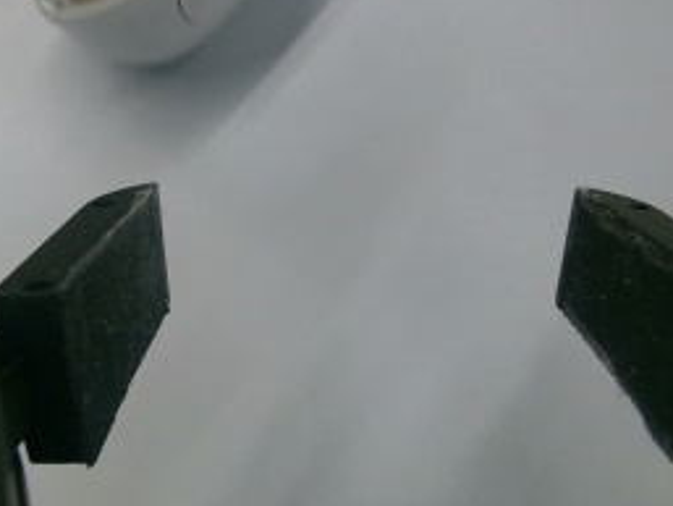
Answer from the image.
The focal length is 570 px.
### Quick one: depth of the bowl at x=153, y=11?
18.3 centimetres

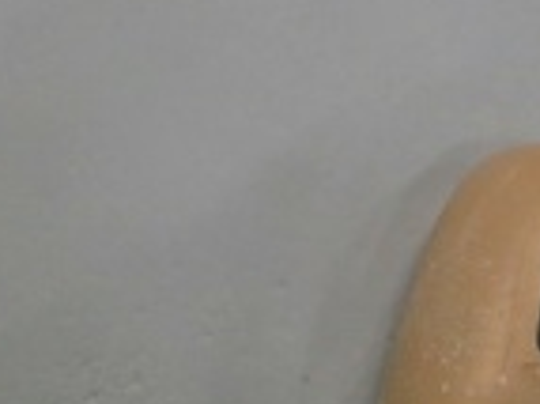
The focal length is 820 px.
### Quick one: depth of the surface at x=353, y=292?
17.9 centimetres

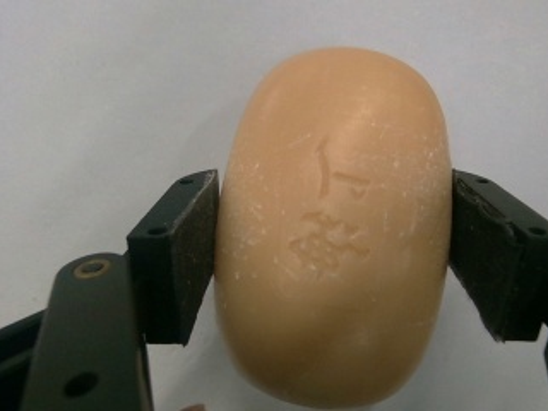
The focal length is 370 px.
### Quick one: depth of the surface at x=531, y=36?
13.0 centimetres

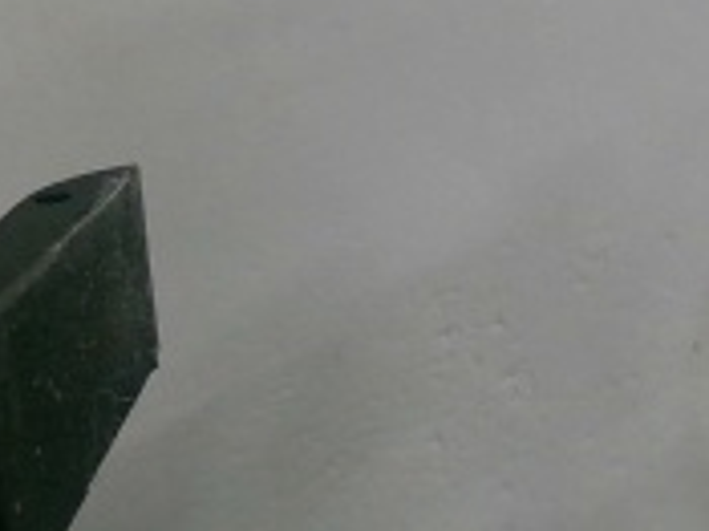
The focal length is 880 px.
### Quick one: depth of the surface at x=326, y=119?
16.3 centimetres

